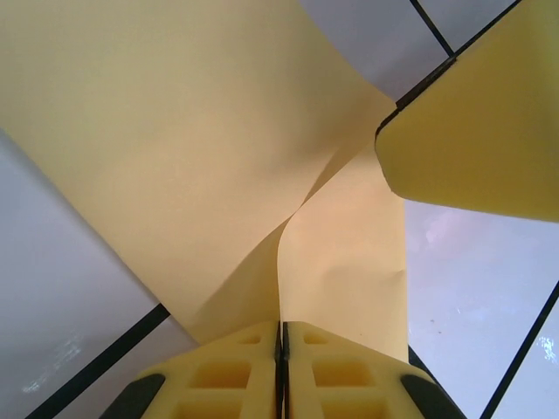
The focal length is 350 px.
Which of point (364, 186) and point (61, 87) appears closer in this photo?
point (61, 87)

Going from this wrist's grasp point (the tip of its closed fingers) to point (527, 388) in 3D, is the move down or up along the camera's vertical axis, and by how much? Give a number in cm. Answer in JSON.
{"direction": "down", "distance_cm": 3.1}

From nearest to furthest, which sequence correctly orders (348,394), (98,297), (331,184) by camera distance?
1. (348,394)
2. (98,297)
3. (331,184)

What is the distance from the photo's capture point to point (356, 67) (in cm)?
12.3

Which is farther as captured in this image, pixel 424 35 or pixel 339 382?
pixel 424 35

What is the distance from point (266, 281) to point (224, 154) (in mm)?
38

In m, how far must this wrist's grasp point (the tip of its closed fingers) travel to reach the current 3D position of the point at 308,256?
0.02

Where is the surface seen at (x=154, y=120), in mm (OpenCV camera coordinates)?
(-34, -25, 94)

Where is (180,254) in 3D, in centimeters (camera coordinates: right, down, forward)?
(-2.6, 1.1, 9.1)

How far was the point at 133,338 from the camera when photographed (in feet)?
0.28

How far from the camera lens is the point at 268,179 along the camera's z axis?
0.339ft

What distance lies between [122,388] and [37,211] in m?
0.05

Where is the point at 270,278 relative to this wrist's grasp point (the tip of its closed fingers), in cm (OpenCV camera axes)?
(-0.4, -1.5, 0.4)

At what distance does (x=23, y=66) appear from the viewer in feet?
0.28

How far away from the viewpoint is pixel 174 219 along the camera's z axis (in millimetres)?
92

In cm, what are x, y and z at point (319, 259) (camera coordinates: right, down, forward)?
(1.2, 1.4, 10.3)

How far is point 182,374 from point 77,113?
6.9 cm

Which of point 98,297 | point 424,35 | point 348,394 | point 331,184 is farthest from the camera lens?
point 424,35

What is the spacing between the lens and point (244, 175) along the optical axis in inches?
3.97

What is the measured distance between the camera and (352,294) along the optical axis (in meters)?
0.10

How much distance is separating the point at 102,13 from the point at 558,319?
0.637 ft

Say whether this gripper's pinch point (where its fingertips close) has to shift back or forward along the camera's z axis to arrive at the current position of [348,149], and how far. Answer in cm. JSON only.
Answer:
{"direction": "forward", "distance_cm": 2.2}

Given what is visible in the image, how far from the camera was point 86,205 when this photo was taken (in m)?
0.09

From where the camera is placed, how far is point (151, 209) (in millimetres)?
90

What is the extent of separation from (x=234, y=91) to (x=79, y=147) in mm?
46

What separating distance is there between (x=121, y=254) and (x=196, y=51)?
62 mm

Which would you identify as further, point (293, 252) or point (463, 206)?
point (293, 252)
